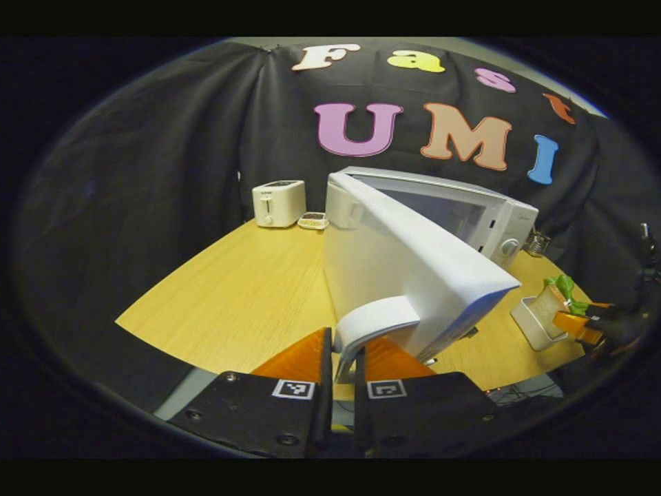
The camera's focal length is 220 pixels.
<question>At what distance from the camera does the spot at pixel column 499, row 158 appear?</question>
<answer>approximately 0.556 metres</answer>
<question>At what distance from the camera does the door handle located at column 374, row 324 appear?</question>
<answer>approximately 0.103 metres</answer>
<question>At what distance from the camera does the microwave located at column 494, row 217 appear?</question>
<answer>approximately 0.332 metres</answer>
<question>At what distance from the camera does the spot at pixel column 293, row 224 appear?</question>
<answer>approximately 0.719 metres</answer>
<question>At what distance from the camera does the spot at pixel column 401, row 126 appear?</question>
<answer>approximately 0.594 metres</answer>
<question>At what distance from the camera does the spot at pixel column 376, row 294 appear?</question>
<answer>approximately 0.160 metres</answer>
